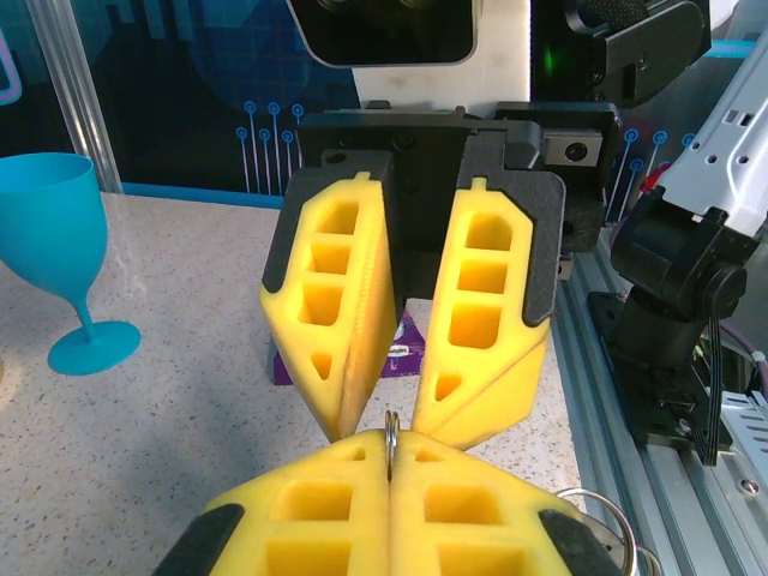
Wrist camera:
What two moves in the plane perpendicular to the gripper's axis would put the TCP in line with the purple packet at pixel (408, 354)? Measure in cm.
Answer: 1.5 cm to the right and 16.4 cm down
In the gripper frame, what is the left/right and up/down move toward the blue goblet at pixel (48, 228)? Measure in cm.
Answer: 23.8 cm to the left and 3.7 cm down
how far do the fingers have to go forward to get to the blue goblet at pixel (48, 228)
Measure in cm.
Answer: 23.2 cm
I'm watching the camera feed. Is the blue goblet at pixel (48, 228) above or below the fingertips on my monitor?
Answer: above
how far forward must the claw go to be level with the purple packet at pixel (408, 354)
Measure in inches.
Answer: 10.6 in
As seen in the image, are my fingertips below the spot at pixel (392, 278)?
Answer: yes
